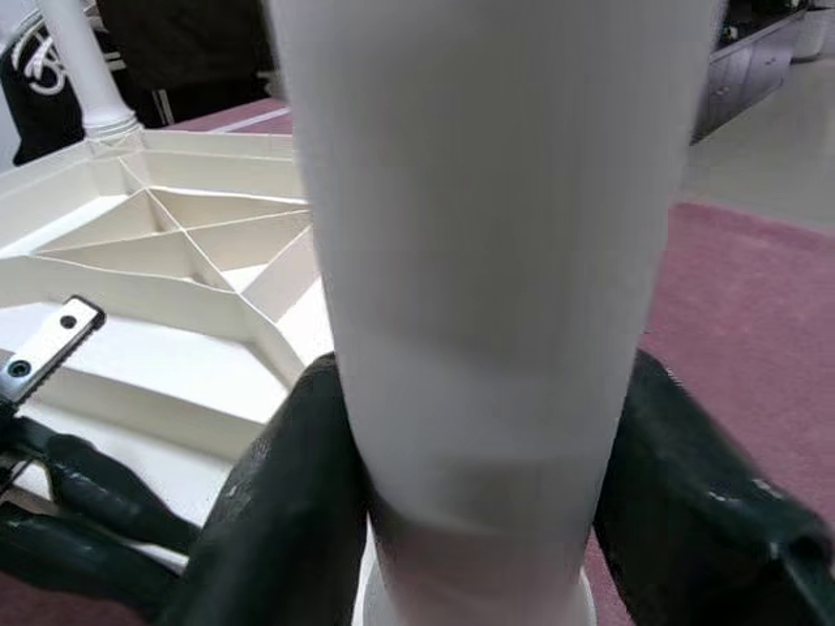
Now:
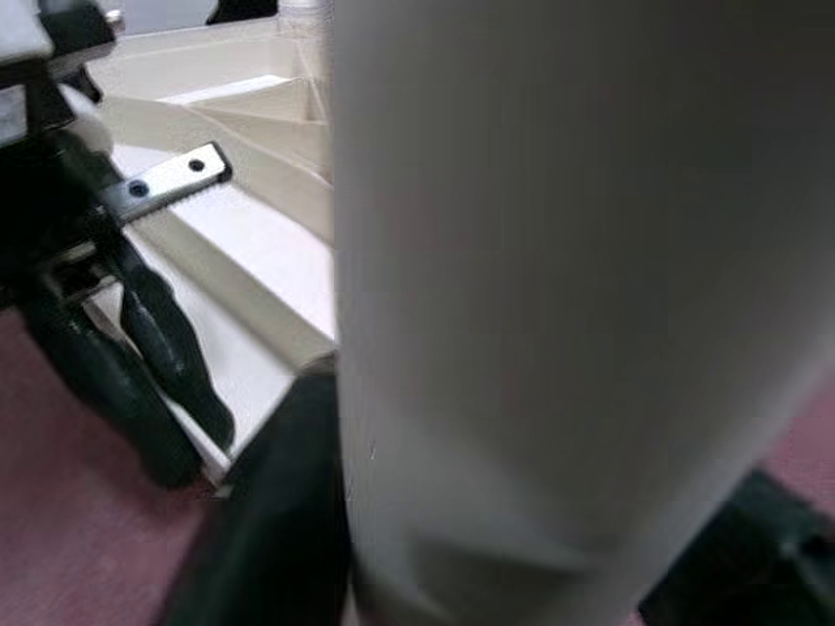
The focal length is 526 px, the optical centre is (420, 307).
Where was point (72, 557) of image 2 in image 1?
out of view
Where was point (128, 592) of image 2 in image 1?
out of view
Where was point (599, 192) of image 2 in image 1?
out of view
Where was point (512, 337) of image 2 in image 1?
out of view
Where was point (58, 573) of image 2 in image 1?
out of view
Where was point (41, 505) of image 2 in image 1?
out of view
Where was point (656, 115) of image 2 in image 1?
out of view
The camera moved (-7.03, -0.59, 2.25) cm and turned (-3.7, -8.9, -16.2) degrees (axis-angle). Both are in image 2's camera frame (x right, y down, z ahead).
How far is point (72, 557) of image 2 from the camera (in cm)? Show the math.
In image 1: out of view, so can't triangulate
Depth by eye ≈ 17.5 cm
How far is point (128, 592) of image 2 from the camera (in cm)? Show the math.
In image 1: out of view, so can't triangulate
Depth by eye ≈ 16.9 cm
